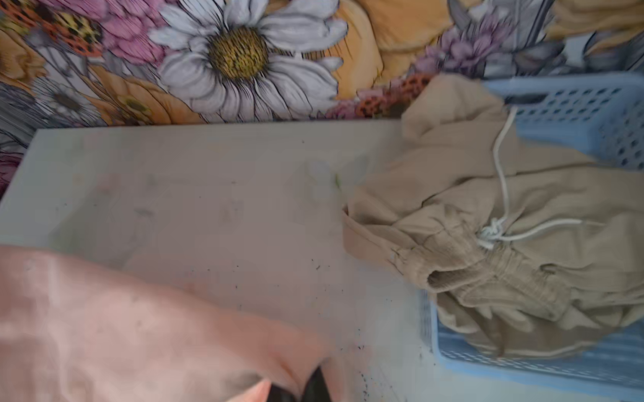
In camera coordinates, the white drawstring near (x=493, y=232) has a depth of 0.328 m.
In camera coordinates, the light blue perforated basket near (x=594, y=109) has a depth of 0.395 m.
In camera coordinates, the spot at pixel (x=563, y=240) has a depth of 0.327 m.
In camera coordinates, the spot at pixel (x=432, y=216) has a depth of 0.293 m.
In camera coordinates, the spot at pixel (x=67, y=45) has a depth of 0.407 m.
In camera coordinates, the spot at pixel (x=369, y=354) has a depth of 0.339 m.
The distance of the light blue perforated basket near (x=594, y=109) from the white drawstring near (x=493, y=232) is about 0.231 m.
